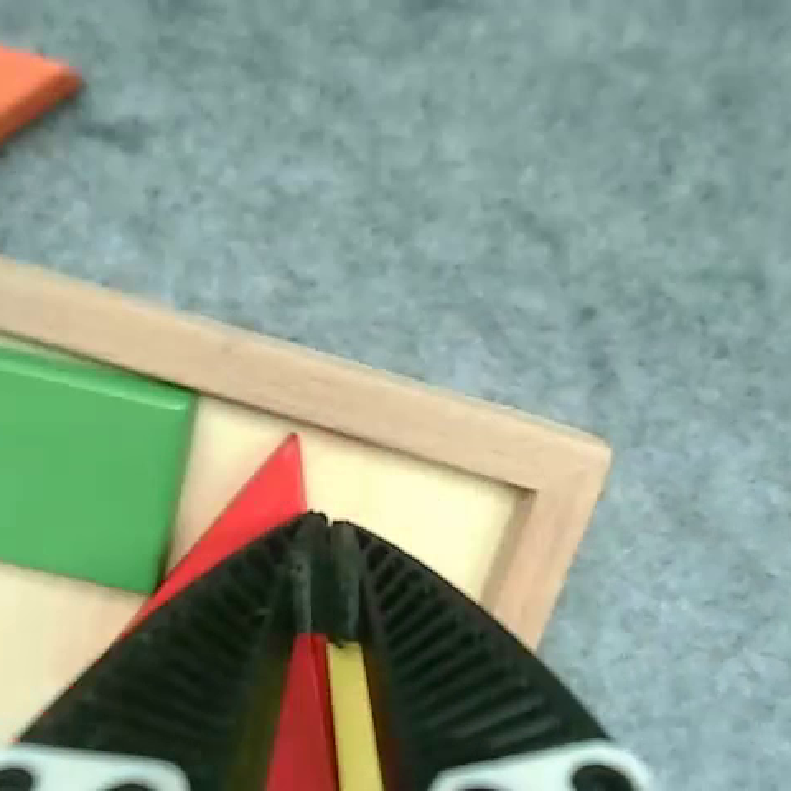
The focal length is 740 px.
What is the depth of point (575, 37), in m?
0.113
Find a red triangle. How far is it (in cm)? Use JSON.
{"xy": [269, 501], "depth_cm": 12.3}
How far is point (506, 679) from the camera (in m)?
0.089
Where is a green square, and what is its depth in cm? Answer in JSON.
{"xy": [68, 465], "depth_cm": 11.7}
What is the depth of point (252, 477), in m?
0.125
